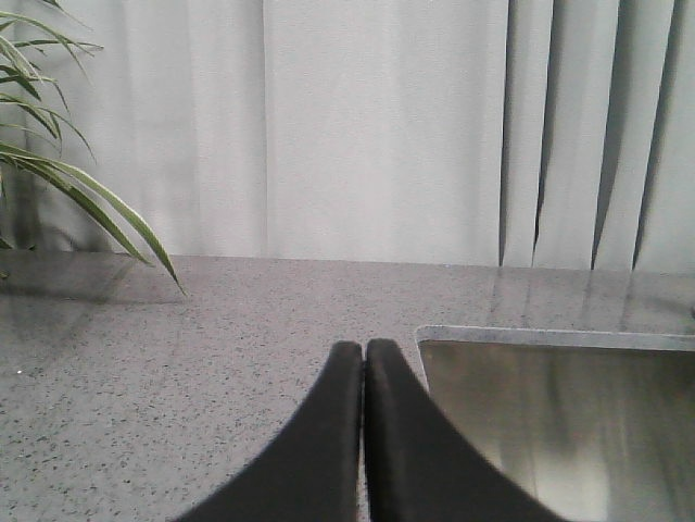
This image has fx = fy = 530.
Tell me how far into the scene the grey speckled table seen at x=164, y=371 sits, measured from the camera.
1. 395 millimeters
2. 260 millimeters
1
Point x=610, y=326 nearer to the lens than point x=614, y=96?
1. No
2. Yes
2
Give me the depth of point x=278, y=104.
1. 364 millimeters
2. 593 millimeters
2
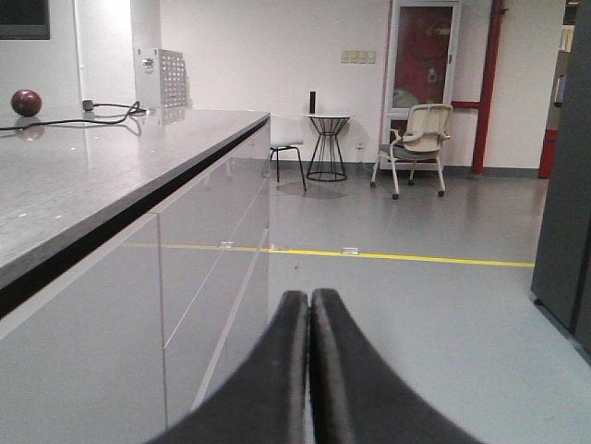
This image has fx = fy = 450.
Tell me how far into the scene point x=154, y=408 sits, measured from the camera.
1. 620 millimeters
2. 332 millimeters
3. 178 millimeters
1
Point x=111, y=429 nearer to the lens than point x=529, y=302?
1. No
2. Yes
2
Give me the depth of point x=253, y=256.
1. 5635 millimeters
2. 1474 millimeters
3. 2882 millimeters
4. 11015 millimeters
2
